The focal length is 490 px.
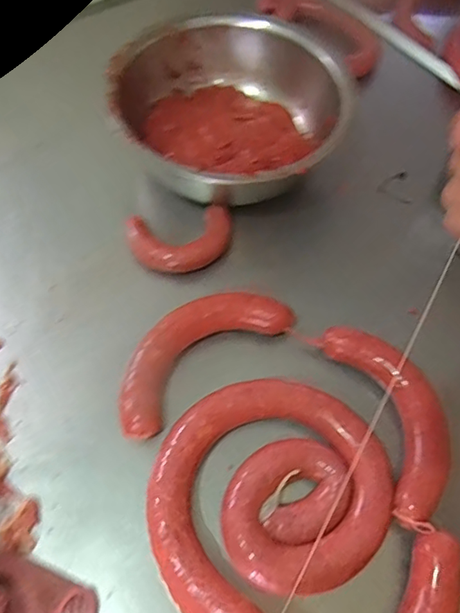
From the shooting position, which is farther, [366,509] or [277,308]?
[277,308]

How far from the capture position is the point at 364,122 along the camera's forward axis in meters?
0.790

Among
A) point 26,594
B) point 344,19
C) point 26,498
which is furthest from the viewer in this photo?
point 344,19

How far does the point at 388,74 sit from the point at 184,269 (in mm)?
536

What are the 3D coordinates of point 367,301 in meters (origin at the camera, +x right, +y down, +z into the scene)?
(0.201, -0.007, 0.718)

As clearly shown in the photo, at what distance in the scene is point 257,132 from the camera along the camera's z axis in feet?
2.349

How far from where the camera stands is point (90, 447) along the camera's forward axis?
0.549 metres

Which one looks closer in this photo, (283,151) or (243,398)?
(243,398)

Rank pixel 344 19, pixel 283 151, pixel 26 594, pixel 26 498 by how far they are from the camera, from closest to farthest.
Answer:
pixel 26 594
pixel 26 498
pixel 283 151
pixel 344 19

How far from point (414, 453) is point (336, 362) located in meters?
0.130

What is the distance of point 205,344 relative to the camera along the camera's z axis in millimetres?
579

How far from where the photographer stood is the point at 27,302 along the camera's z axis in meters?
0.624

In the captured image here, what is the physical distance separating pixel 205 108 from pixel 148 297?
314mm

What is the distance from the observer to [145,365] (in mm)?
552

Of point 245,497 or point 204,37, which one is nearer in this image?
point 245,497

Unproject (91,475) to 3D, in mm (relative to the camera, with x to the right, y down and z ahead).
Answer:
(-151, 184, 536)

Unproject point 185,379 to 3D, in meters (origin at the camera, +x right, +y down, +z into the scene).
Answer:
(-0.050, 0.084, 0.565)

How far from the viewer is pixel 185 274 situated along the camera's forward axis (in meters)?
0.665

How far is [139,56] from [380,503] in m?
0.638

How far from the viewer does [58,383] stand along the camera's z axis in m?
0.581

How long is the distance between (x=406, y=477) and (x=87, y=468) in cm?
34.2

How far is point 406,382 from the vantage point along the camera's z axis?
0.565 m

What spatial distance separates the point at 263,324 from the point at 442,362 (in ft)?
0.912
